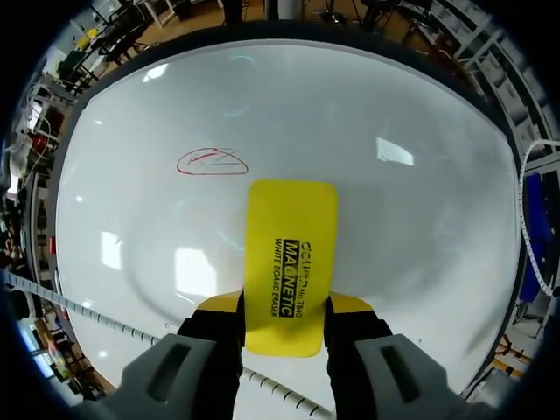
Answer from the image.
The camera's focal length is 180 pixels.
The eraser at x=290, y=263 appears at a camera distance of 8.7cm.
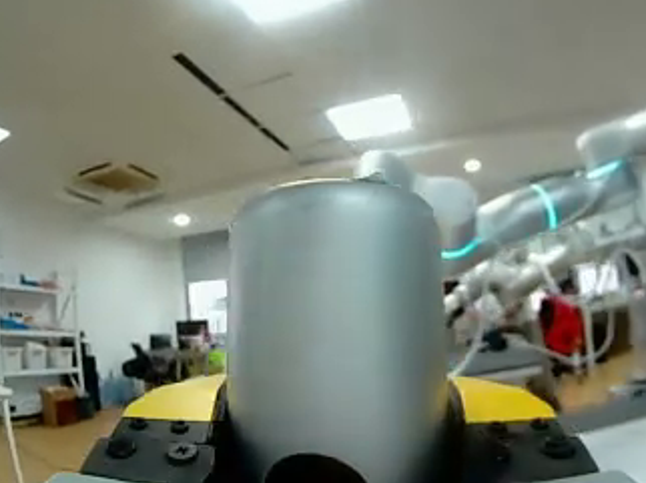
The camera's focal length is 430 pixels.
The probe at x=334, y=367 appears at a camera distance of 7.9cm.
